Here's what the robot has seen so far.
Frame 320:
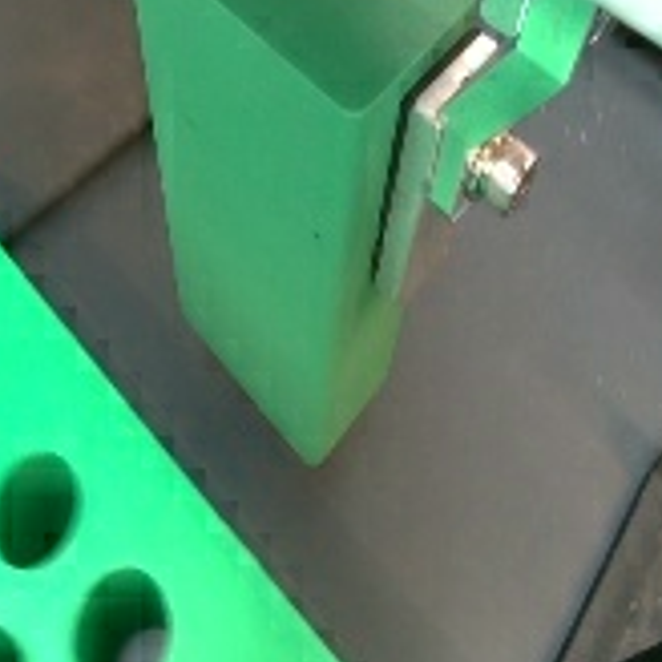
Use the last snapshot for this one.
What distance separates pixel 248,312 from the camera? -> 179 millimetres
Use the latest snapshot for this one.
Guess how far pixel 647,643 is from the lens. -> 198 millimetres
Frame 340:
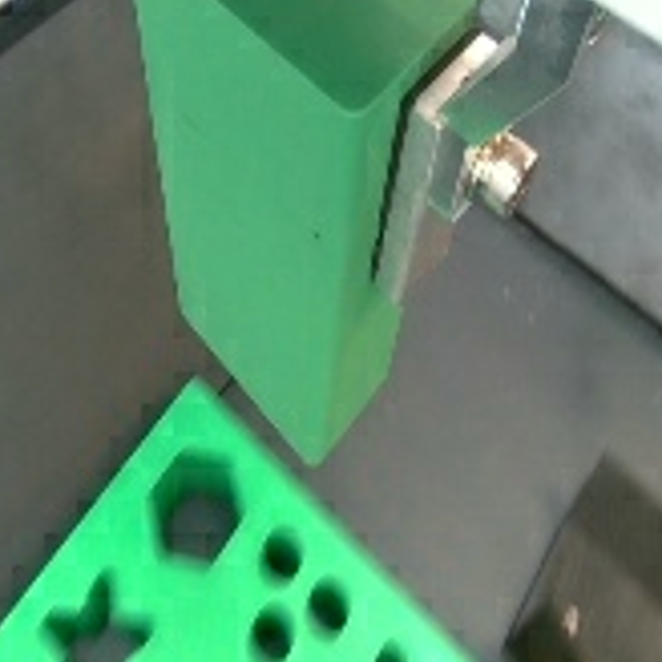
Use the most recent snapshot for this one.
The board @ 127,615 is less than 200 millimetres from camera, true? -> nope
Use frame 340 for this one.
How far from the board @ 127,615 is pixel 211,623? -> 44 millimetres
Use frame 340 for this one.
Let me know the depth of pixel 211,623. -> 329 millimetres
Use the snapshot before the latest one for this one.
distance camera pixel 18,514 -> 160 millimetres
